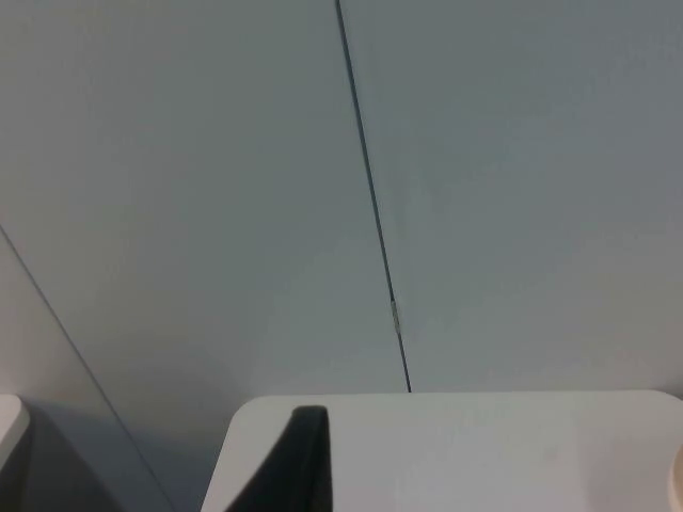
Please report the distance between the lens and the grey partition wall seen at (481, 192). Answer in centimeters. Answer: 57.3 centimeters
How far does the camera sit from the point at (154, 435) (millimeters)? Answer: 884 millimeters
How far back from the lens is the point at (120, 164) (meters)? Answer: 0.602 meters
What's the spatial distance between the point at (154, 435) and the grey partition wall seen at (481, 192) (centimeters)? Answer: 56.8 centimeters
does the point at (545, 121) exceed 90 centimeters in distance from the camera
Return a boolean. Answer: false
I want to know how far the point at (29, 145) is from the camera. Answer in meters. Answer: 0.601 meters
